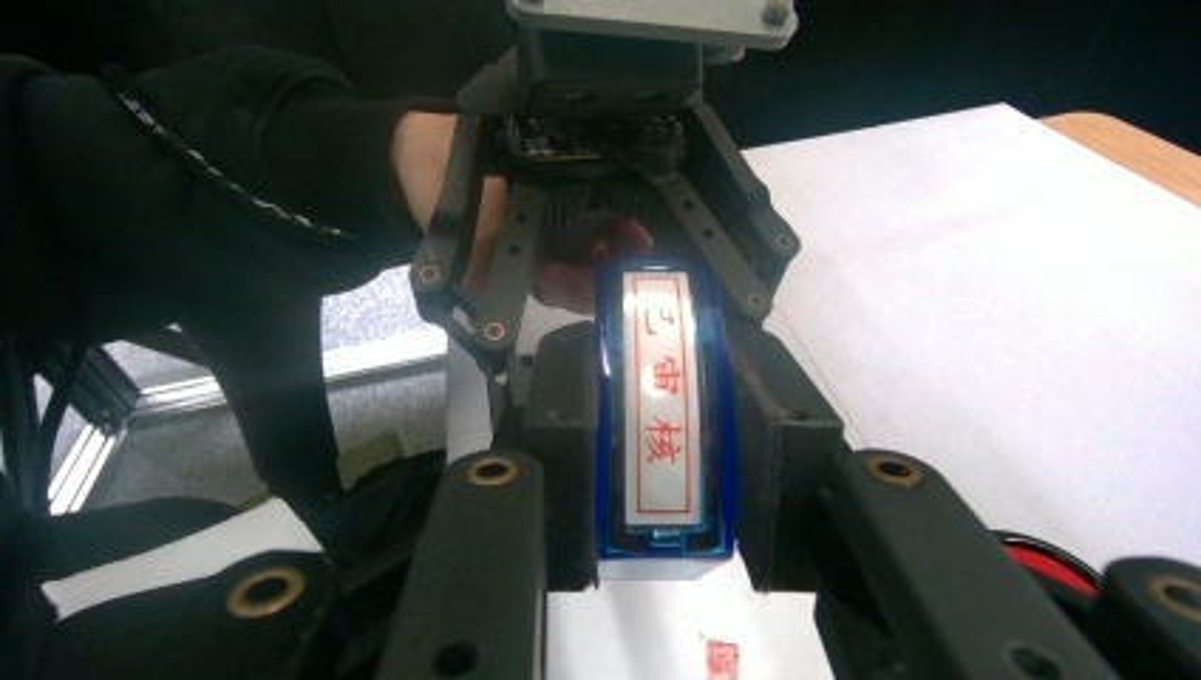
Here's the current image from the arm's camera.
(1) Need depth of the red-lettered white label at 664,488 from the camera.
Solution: Its depth is about 3.3 inches.
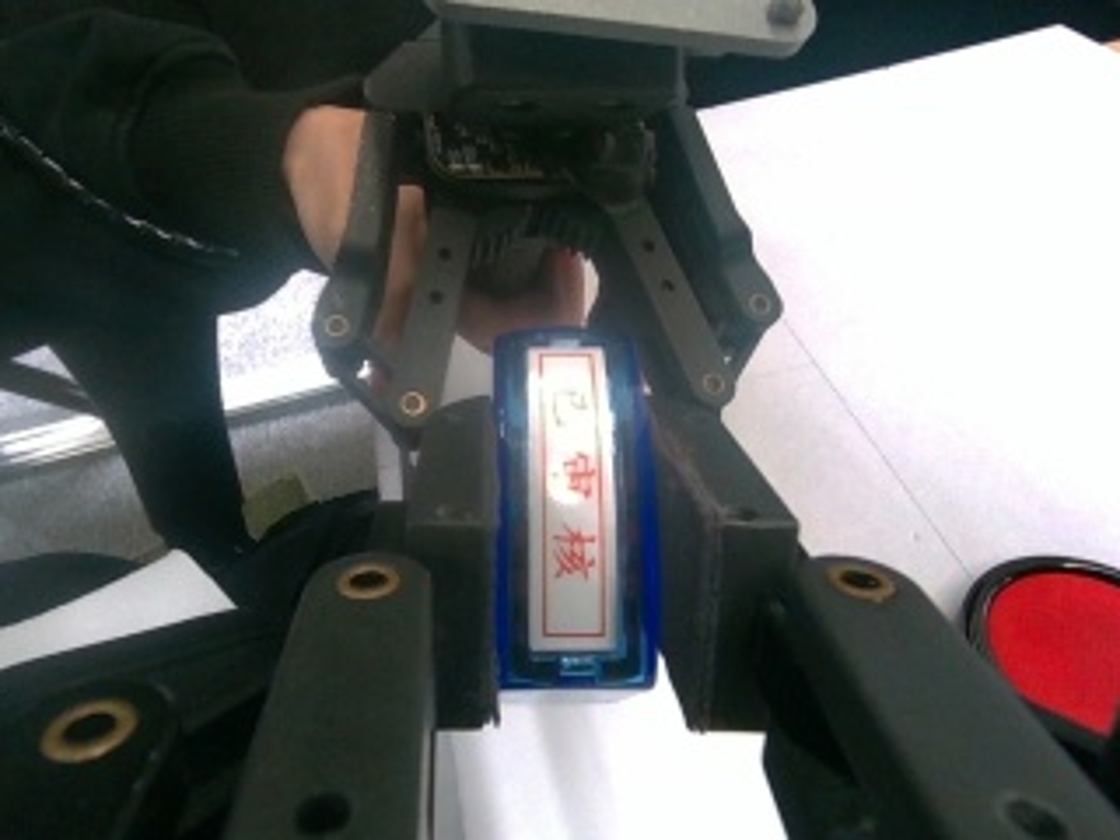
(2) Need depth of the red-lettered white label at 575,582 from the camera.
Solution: Its depth is about 3.2 inches.
